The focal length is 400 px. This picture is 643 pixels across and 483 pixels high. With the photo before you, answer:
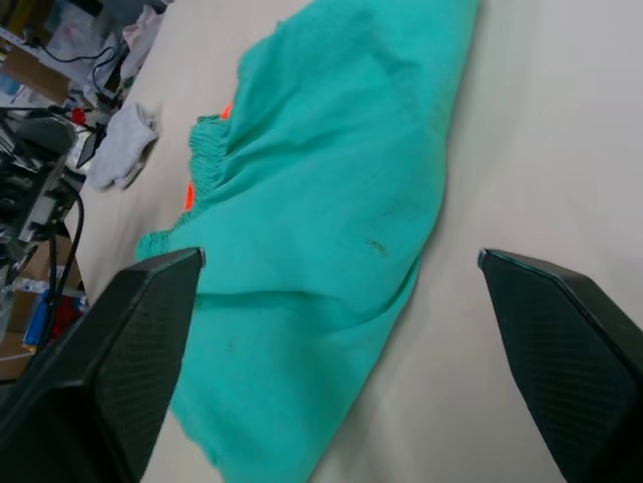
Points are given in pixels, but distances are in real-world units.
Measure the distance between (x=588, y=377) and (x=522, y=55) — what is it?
0.445 ft

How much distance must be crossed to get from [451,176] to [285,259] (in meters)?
0.074

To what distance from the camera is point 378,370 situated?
0.487ft

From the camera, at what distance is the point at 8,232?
9.66 inches

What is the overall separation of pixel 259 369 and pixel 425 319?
0.066 metres

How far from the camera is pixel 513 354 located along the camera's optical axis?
0.087 meters

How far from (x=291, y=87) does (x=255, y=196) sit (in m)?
0.068

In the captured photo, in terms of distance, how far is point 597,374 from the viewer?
62 mm

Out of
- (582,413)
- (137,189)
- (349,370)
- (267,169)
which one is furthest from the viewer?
(137,189)

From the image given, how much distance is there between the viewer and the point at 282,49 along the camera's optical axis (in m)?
0.206

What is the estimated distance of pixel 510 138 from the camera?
144mm

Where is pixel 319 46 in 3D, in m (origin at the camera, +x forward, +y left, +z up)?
(0.196, 0.001, 0.096)

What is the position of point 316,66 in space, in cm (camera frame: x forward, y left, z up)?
(20.1, 0.3, 8.8)

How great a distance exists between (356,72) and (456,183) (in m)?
0.074

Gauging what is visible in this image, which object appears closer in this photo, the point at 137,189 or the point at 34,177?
the point at 34,177

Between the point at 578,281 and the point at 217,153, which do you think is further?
the point at 217,153

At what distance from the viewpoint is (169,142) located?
43.9 centimetres

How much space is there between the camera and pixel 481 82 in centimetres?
16.5

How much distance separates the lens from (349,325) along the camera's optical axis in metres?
0.142

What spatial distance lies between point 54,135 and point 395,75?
0.223m

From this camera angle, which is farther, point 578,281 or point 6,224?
point 6,224

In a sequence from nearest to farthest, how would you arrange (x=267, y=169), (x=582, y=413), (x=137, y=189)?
(x=582, y=413) < (x=267, y=169) < (x=137, y=189)

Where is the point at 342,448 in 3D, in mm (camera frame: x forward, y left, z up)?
(150, -7, -80)
